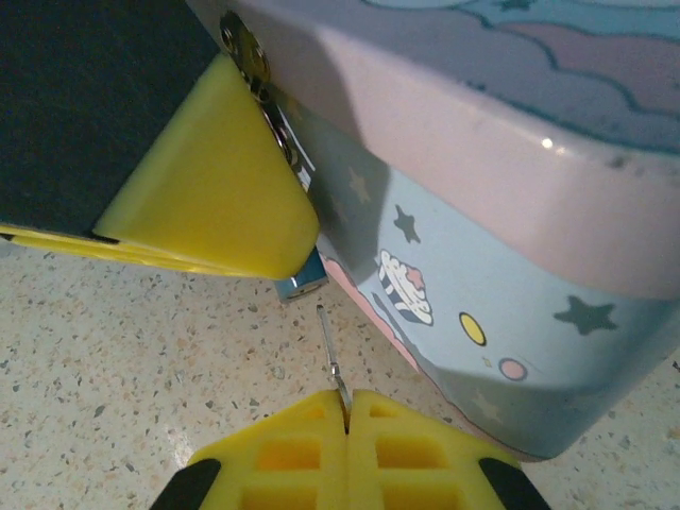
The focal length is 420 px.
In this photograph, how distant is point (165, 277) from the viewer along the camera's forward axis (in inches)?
7.49

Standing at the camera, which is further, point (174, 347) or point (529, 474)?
point (174, 347)

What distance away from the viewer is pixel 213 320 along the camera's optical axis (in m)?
0.173

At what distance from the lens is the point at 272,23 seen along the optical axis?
0.224 ft

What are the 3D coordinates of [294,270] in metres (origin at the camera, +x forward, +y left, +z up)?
(0.089, 0.010, -0.002)

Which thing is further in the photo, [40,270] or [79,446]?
[40,270]

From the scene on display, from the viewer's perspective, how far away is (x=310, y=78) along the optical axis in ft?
0.224

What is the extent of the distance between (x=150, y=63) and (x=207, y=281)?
0.131 m

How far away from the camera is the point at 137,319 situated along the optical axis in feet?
0.601

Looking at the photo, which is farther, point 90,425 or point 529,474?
point 90,425

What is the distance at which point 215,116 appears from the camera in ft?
0.220

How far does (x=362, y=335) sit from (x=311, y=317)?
2.2cm

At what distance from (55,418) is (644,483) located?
8.17 inches

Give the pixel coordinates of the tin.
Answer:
(479, 265)

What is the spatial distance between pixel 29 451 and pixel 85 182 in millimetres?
161

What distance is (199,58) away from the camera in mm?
66

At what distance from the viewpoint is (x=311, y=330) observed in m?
0.160

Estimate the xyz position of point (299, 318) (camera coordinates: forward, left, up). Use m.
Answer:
(0.164, 0.017, -0.023)

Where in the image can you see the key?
[330,354]

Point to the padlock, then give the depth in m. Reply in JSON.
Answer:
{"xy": [302, 278], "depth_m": 0.093}
